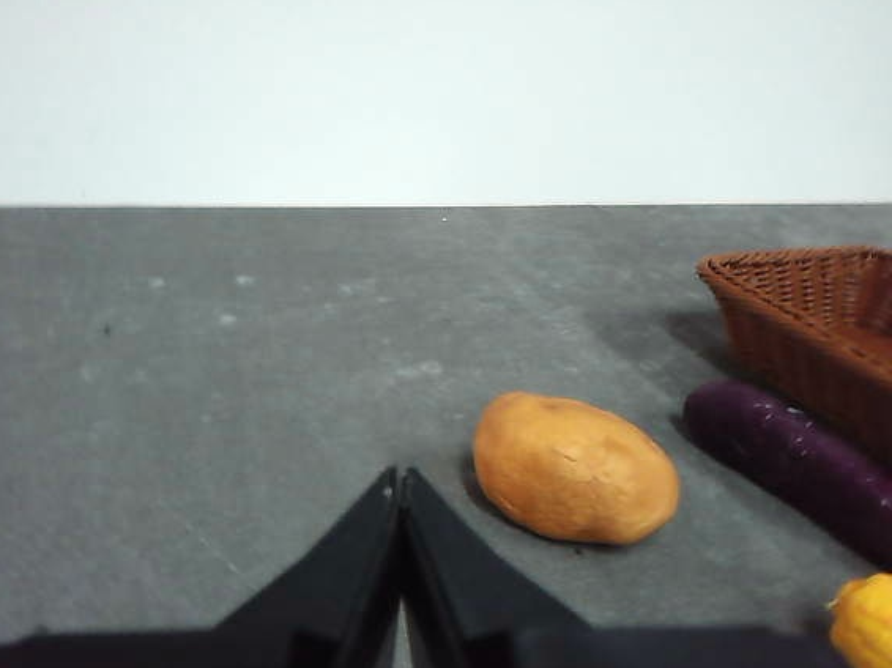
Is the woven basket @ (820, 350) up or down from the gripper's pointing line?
down
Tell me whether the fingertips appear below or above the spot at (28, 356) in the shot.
below
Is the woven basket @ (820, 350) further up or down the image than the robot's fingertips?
up
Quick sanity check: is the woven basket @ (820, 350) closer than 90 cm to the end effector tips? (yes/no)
yes
